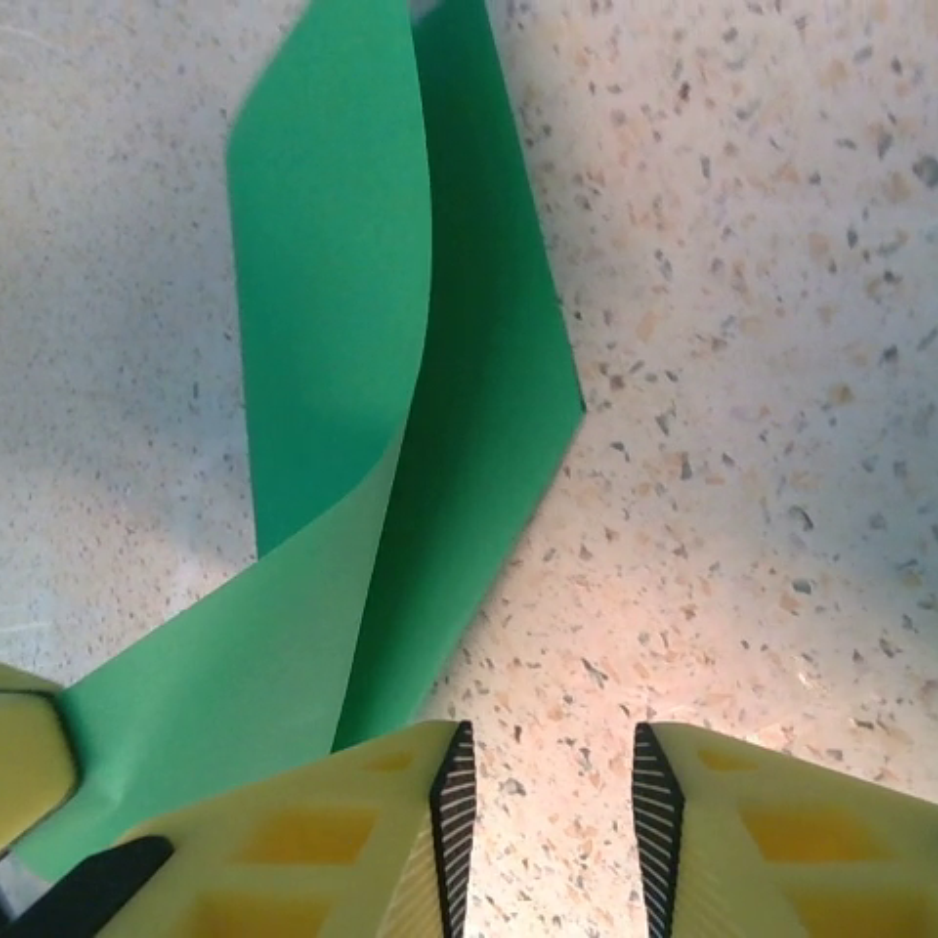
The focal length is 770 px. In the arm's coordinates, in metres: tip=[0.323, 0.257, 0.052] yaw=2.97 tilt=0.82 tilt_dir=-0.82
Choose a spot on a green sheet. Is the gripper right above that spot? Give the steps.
Green sheet: at (415, 405)
Where the gripper would land: (729, 682)
Error right in the picture ≈ -0.072 m
Error up in the picture ≈ 0.051 m
Picture right, in the arm's axes = (cos(yaw), sin(yaw)) = (cos(2.97), sin(2.97)) = (-0.985, 0.171)
Picture up, in the arm's axes = (-sin(yaw), cos(yaw)) = (-0.171, -0.985)
Move = error right * picture right + error up * picture up = -0.072 * (-0.985, 0.171) + 0.051 * (-0.171, -0.985) = (0.062, -0.063) m
Goal = tip + move = (0.323, 0.257) + (0.062, -0.063) = (0.385, 0.194) m
Distance to move = sqrt(0.062^2 + (-0.063)^2) = 0.088 m
Lined up (within 0.02 m)? 0.088 >= 0.02, so no
